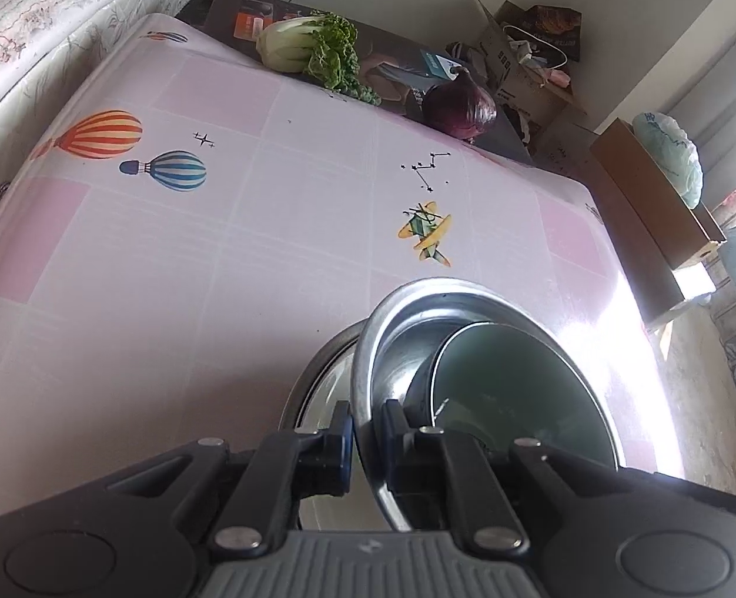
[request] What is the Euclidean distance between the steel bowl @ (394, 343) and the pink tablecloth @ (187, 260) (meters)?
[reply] approx. 0.147 m
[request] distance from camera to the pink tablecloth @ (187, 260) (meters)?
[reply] approx. 0.248 m
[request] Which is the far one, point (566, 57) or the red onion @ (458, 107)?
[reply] point (566, 57)
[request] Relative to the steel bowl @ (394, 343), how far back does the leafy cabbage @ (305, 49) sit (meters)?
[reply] approx. 0.281 m
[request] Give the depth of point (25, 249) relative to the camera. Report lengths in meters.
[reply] approx. 0.202 m
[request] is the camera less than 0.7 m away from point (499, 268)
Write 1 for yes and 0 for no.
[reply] 1
